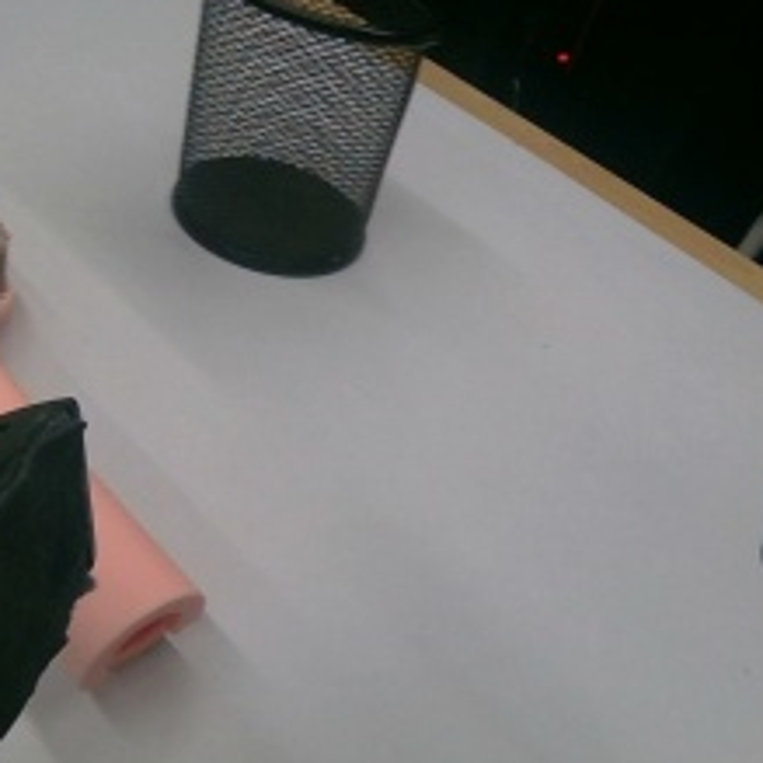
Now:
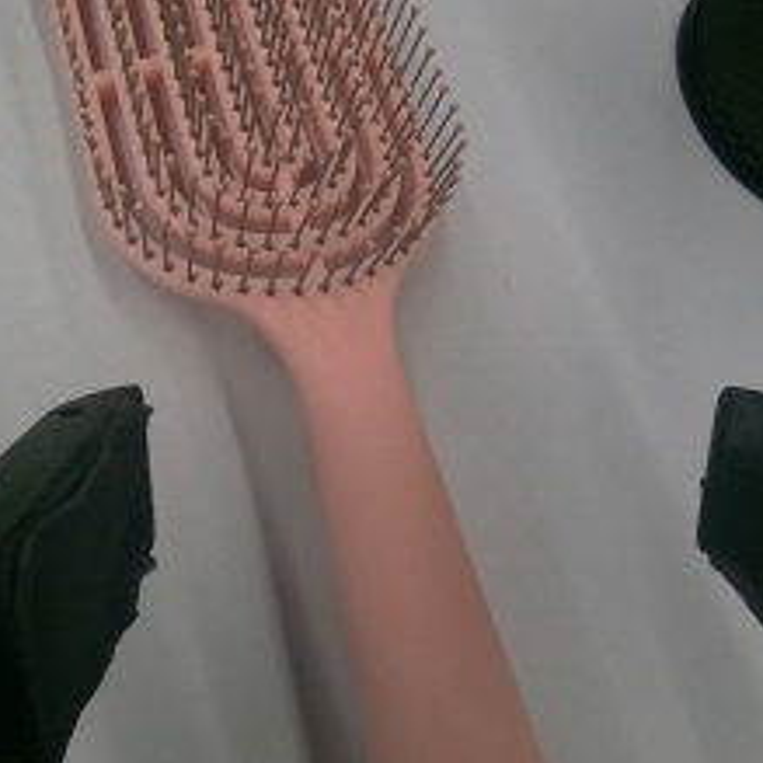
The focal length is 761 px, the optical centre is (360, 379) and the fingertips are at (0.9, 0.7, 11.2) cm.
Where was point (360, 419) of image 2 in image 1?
out of view
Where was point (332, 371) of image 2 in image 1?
out of view
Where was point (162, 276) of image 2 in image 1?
out of view
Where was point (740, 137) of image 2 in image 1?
[224, 240]
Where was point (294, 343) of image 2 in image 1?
out of view
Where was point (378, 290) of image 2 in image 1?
out of view
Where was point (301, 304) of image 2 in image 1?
out of view
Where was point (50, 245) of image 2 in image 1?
out of view
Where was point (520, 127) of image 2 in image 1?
[73, 260]
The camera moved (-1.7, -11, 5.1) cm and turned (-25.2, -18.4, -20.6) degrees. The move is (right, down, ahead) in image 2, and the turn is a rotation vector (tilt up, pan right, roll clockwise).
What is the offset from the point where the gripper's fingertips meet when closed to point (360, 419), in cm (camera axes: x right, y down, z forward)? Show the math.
In image 1: out of view, so can't triangulate
Depth by eye ≈ 12.9 cm
Right of the camera = (x - centre x) · depth / focal length = (360 - 360) · 12.9 / 761 = 0.0 cm
Down from the camera = (y - centre y) · depth / focal length = (419 - 379) · 12.9 / 761 = 0.7 cm
From the fingertips = (right, down, depth) - fingertips = (0.0, 0.7, 12.9) - (0.9, 0.7, 11.2) = (-0.9, 0.0, 1.7) cm
Between the fingers? no
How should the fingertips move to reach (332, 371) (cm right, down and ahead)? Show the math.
In image 1: out of view, so can't triangulate
Depth by eye ≈ 13.1 cm
Right of the camera = (x - centre x) · depth / focal length = (332 - 360) · 13.1 / 761 = -0.5 cm
Down from the camera = (y - centre y) · depth / focal length = (371 - 379) · 13.1 / 761 = -0.1 cm
From the fingertips = (right, down, depth) - fingertips = (-0.5, -0.1, 13.1) - (0.9, 0.7, 11.2) = (-1.4, -0.8, 1.9) cm
Between the fingers? no
